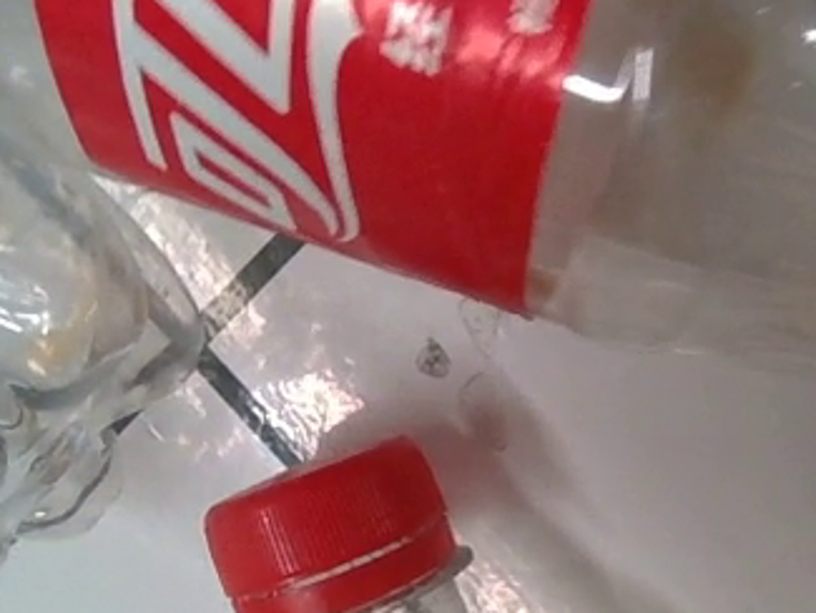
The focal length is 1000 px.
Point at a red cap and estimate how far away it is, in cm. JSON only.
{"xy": [335, 536], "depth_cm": 11.8}
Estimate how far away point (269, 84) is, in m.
0.077
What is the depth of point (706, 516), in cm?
14.3
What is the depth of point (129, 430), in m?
0.153
